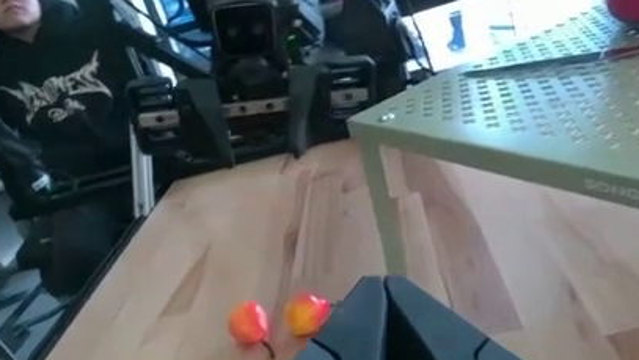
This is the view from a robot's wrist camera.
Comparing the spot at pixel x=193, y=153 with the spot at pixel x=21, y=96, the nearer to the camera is the spot at pixel x=193, y=153.
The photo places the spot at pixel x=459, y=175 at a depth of 55.1 cm.
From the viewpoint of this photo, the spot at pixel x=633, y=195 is 18.0 cm away.
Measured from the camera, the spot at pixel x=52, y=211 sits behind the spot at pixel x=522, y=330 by 51.3 cm.
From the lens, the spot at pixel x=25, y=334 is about 46.3 cm away.
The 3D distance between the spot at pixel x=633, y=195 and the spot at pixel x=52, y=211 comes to 85.8 cm.
